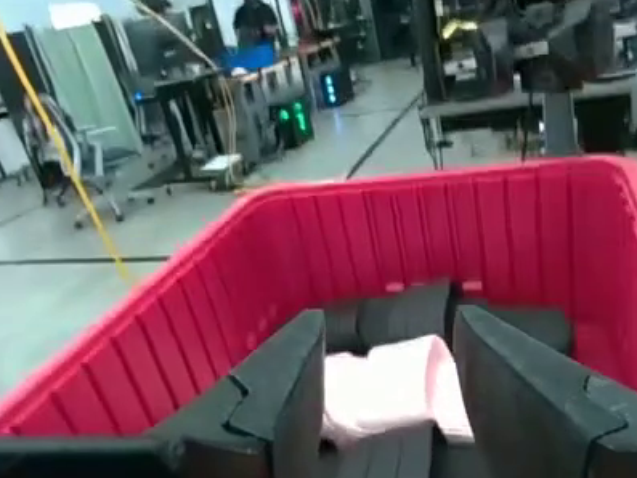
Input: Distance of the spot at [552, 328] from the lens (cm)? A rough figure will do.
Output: roughly 51 cm
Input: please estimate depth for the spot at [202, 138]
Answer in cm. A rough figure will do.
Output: roughly 488 cm
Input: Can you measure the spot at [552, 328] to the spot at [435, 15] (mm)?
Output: roughly 876 mm
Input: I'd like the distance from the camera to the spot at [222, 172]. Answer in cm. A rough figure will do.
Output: roughly 450 cm
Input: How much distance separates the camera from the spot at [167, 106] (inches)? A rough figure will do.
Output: roughly 177 in
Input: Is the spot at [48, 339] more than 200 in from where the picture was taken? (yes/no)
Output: no
